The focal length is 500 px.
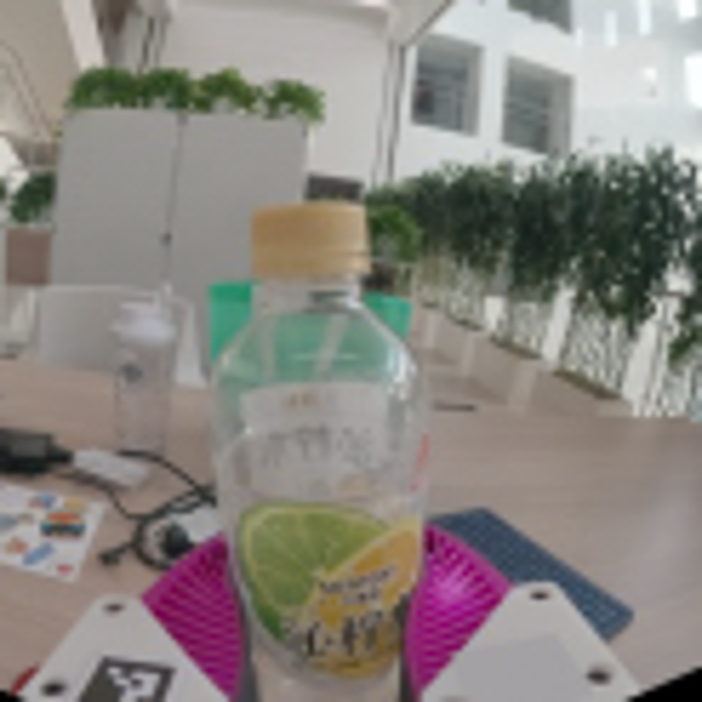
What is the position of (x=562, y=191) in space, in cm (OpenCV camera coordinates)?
(150.5, -110.8, 318.3)

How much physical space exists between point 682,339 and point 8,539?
9.297 ft

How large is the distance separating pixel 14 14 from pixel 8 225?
144.14 inches

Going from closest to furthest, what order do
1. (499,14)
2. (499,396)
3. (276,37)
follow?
(499,396) → (499,14) → (276,37)

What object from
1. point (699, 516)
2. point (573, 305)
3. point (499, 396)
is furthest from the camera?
point (499, 396)

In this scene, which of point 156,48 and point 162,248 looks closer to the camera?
point 162,248

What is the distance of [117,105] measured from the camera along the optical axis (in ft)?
8.636

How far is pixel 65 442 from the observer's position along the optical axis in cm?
62.3

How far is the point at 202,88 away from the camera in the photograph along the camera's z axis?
2784 millimetres

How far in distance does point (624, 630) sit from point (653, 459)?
58.1cm

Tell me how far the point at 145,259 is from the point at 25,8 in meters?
4.512

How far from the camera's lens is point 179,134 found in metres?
2.692

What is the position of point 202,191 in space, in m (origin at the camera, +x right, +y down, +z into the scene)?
(-0.884, -0.954, 2.796)

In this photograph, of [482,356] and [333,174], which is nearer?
[482,356]

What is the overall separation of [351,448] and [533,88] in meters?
7.814

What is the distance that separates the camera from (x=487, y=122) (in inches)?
262.24

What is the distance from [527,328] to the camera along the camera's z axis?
153.05 inches

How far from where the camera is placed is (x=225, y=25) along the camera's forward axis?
6474 millimetres

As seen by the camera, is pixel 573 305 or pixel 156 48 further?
pixel 156 48

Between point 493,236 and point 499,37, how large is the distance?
4.297 m

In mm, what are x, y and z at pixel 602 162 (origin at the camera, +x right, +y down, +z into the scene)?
(1649, -1196, 2784)

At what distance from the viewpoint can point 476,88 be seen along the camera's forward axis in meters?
6.661

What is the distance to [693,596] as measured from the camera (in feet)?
1.397
